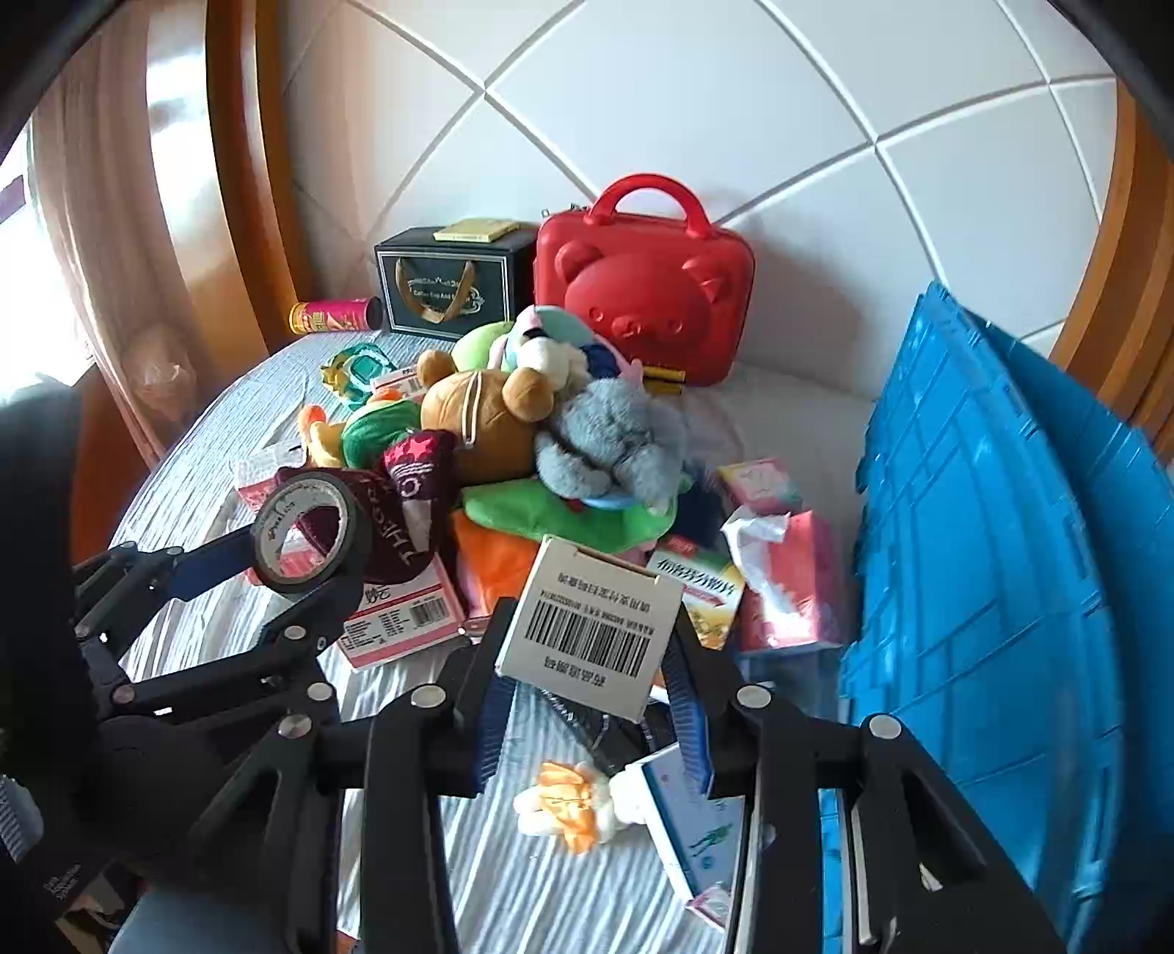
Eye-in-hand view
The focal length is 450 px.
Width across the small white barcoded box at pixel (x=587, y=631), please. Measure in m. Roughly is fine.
0.03 m or so.
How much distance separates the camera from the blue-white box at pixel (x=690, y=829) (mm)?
Depth: 248 mm.
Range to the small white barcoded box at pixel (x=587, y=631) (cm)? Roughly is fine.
It's 8 cm away.
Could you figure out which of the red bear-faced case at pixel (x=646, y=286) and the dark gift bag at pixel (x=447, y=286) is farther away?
The dark gift bag, it's more distant.
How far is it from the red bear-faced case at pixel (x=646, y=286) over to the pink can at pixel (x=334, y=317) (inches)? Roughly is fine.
Just about 24 in.
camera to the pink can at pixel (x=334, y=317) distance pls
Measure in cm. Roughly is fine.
Approximately 73 cm.
